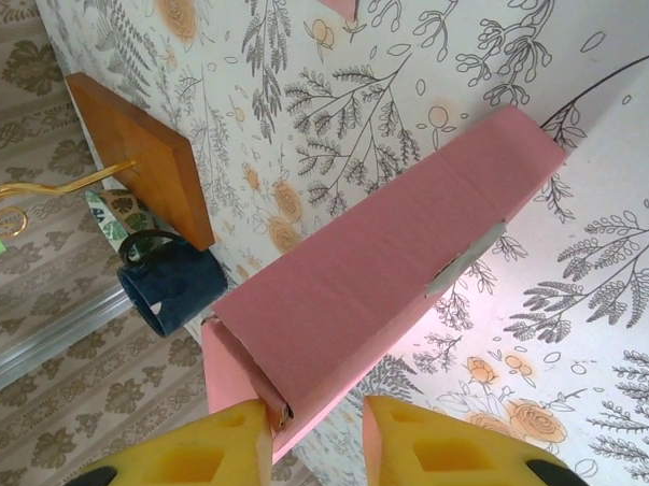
If you guide a person facing the camera toward the brown wooden board at (140,151) by clock directions, with 12 straight ahead, is it closer to 3 o'clock or 9 o'clock?
Options: 9 o'clock | 3 o'clock

3 o'clock

After a vertical flip (top swapped with bottom), which half of the image would the blue mug be in, right or left?
Options: right | left

left

If you stood opposite the camera facing the lens, which side is the blue mug on, left or right?
Options: left | right

right

